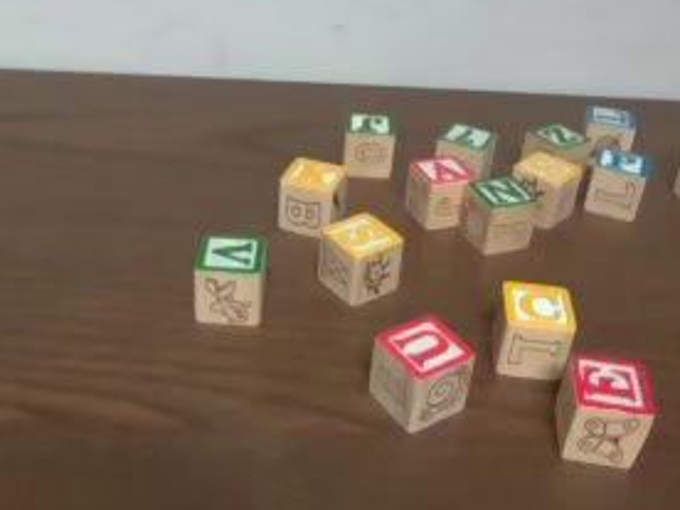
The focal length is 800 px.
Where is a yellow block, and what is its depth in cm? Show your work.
Position in the image: (538, 306)
Edge pixels: (504, 301), (572, 310)
Apparent span = √((572 - 504)² + (310 - 301)²) = 69 px
Physical span ≈ 3.0 cm
Distance from the camera = focal length · physical span / apparent span = 800 · 3.0 / 69 = 34.8 cm
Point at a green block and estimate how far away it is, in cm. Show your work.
Position in the image: (230, 252)
Edge pixels: (198, 253), (264, 253)
Apparent span = 264 - 198 = 66 px
Physical span ≈ 3.1 cm
Distance from the camera = focal length · physical span / apparent span = 800 · 3.1 / 66 = 37.6 cm
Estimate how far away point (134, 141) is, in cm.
52.6
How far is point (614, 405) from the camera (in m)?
0.30
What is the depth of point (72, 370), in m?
0.34
